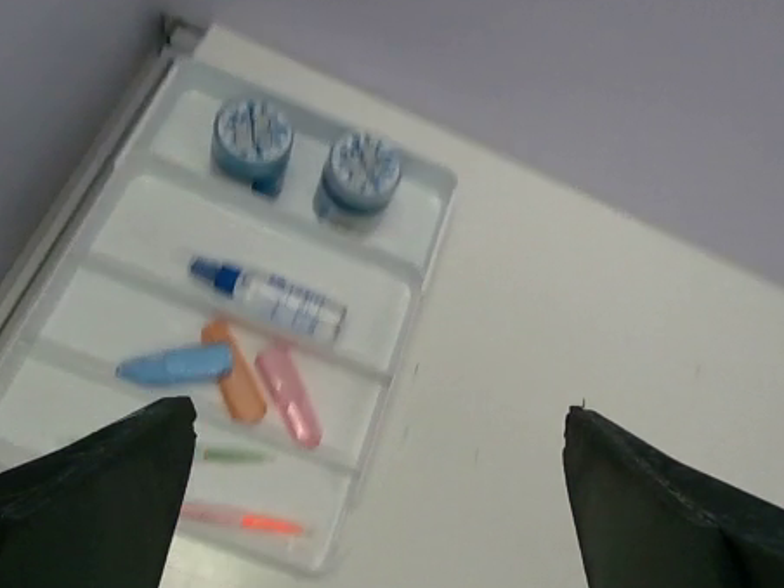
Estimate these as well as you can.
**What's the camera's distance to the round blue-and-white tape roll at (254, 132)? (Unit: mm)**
It's roughly 537 mm from the lens.

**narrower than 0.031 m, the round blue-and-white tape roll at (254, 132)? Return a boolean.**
False

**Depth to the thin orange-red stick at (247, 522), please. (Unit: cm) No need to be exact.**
Somewhere near 50 cm.

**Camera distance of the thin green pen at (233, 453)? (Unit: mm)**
Close to 511 mm.

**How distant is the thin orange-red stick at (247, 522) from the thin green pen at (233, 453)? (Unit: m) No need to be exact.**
Approximately 0.05 m.

